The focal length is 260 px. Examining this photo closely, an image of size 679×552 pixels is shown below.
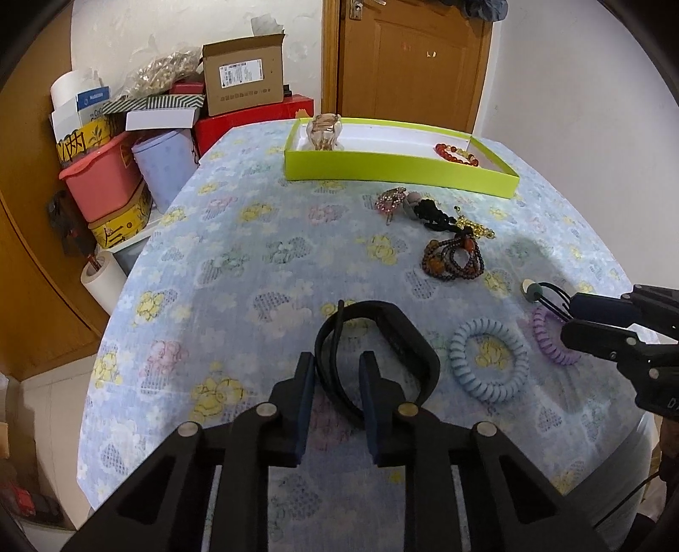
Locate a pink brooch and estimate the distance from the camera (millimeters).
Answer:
[391,200], 219 millimeters

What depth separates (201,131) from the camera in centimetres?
60.5

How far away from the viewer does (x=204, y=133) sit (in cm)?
61.5

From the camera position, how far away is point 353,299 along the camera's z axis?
156mm

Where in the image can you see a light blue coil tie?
(488,361)

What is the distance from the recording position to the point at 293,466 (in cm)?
6.7

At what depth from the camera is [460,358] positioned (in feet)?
0.420

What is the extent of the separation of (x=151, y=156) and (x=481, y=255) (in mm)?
786

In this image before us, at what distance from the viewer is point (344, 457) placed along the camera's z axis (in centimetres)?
10.0

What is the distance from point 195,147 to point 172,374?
2.630 feet

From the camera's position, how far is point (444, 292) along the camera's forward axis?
162 mm

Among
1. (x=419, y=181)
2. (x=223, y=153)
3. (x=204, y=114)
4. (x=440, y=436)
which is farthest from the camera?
(x=204, y=114)

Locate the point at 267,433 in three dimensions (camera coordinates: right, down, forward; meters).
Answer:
(-0.021, 0.044, 0.070)

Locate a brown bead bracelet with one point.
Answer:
(452, 259)

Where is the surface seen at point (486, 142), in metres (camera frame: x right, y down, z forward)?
(0.322, -0.318, 0.422)

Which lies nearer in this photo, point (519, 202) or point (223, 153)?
point (519, 202)

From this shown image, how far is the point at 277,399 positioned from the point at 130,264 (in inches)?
35.04

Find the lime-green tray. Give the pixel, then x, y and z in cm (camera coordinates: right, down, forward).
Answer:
(399, 168), at (6.5, -12.5, 23.9)

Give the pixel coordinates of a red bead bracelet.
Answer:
[456,153]

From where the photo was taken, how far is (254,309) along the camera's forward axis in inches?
5.89

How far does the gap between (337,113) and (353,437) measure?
1110mm
